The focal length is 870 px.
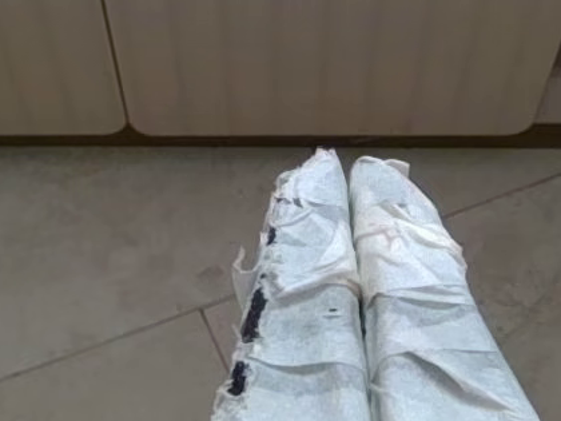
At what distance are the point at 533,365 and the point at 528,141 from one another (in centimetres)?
28.1

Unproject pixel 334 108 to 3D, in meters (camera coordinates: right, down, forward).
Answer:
(0.055, -0.102, 0.890)

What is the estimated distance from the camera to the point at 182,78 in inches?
33.59

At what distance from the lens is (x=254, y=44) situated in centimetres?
81.8

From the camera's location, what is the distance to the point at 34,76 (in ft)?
2.798

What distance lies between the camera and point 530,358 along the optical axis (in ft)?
2.681

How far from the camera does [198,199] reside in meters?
0.933

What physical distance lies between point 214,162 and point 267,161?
5.9 centimetres

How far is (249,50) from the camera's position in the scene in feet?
2.705

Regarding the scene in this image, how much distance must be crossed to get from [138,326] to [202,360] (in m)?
0.073

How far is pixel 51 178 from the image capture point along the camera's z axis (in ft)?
3.121

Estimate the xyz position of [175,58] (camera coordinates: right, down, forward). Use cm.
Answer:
(-10.0, -14.4, 83.3)

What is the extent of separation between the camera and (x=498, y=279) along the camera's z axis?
871mm

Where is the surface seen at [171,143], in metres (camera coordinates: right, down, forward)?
(-0.122, -0.073, 0.978)

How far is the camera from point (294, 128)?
91.7 centimetres
